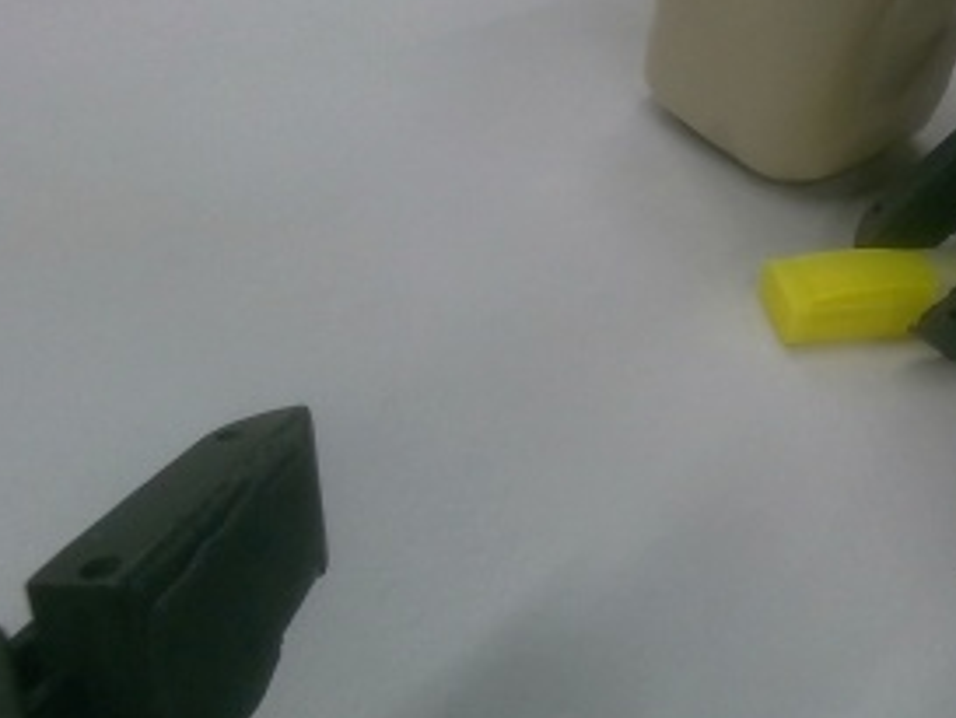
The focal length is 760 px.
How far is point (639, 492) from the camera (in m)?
0.162
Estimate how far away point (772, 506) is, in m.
0.162
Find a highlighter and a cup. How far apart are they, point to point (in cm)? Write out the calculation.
Highlighter: at (845, 295), depth ≈ 18.9 cm
Cup: at (814, 61), depth ≈ 20.3 cm
Offset across the image ≈ 6.5 cm
Depth offset = 20.3 − 18.9 = 1.4 cm
Straight-line distance = √(offset across the image² + depth offset²) = √(6.5² + 1.4²) = 6.6 cm
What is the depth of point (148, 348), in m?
0.177
